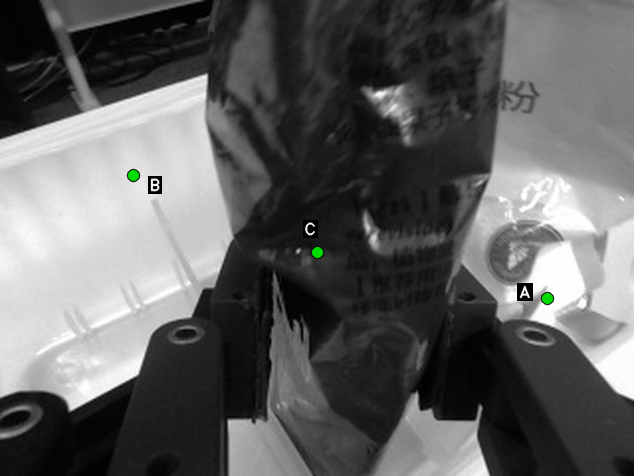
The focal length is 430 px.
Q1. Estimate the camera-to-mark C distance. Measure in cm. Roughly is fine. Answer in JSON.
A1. {"value_cm": 6}

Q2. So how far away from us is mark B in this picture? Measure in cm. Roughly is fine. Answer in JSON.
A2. {"value_cm": 16}

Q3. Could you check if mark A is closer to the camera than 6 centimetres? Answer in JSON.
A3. {"value": false}

